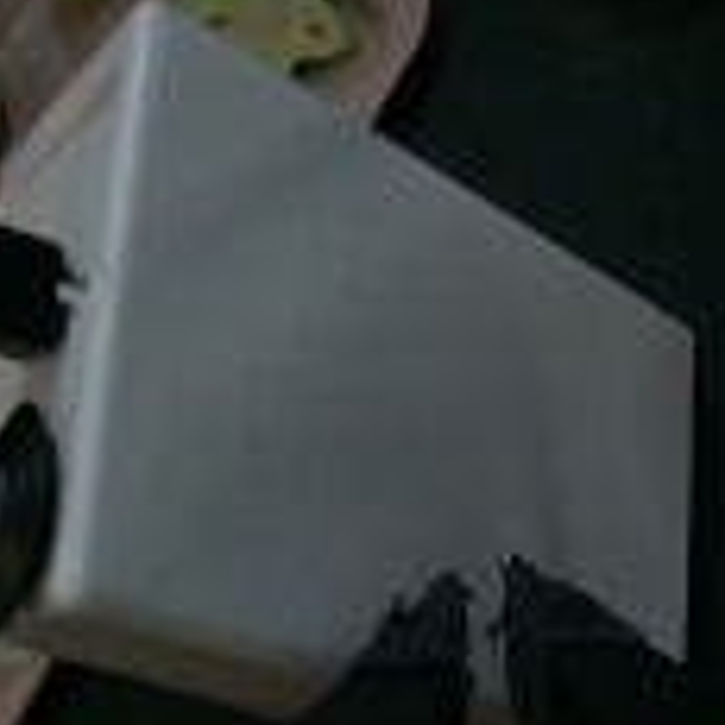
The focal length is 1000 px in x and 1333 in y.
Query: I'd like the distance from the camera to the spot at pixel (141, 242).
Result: 14.5cm
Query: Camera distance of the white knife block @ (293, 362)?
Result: 15.7cm
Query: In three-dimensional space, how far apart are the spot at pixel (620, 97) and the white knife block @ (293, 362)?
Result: 14.6cm
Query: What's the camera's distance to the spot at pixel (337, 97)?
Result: 29.5cm
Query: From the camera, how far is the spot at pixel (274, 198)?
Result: 16.0cm
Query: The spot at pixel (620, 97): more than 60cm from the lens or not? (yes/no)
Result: No
